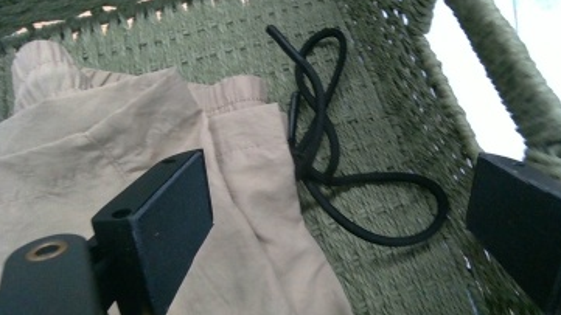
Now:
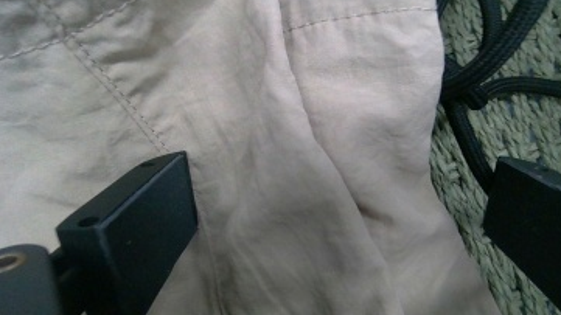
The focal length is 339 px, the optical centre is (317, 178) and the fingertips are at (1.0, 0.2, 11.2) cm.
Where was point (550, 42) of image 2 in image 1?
[383, 146]
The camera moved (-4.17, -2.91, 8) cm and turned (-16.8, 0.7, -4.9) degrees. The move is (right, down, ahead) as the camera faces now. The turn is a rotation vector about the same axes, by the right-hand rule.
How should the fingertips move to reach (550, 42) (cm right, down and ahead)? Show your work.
Match in image 1: (383, 146)
Lens distortion: small
With the camera's turn undone = (383, 146) rotated by (16.8, -0.7, 4.9) degrees = (390, 46)
Shift in x = 390 - 550 = -160 px
Pixels from centre = 390 - 317 = 73 px
Depth = (focal length * move right - pixels from centre * move ahead) / shift = (339 * (-4.17) - 73 * 8) / (-160) = (-1413.63 - 584) / (-160) = -1997.63 / (-160) = 12.5 cm
Right of the camera ≈ 8.8 cm
Down from the camera ≈ -5.1 cm
Offset = (right, down, depth) - fingertips = (8.8, -5.1, 12.5) - (1.0, 0.2, 11.2) = (7.8, -5.3, 1.3) cm
Between the fingers? no
